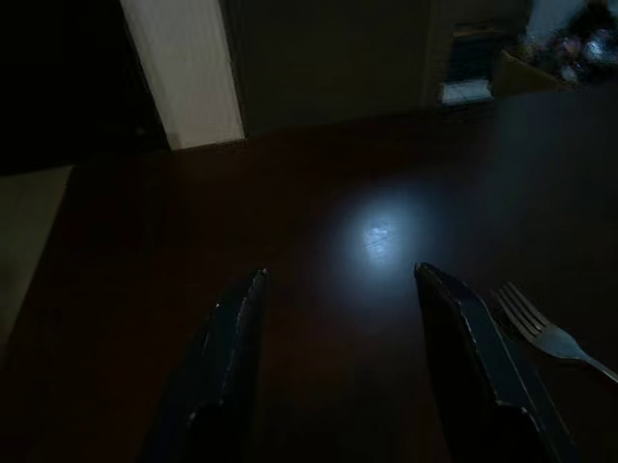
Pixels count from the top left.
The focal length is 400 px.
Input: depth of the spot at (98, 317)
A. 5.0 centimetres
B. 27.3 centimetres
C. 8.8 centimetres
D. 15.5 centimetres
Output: B
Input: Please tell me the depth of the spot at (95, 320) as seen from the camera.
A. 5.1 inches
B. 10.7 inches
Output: B
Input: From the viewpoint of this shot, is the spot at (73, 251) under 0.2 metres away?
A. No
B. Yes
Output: A
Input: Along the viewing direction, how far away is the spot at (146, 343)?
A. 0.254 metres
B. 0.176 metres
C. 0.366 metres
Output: A
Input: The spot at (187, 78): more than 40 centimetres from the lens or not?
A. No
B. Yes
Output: B
